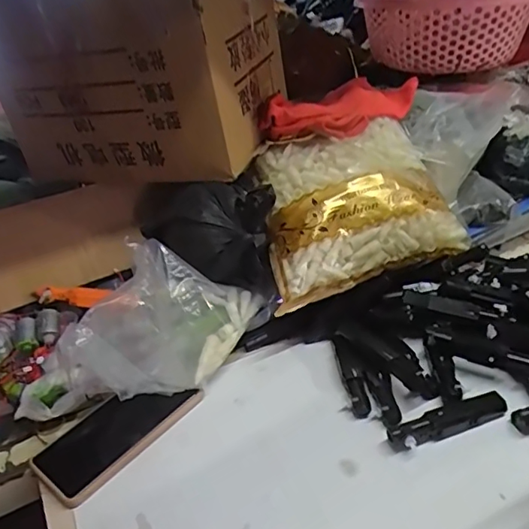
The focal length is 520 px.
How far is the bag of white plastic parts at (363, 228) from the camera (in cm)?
61.6
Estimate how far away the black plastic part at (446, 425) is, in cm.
49.4
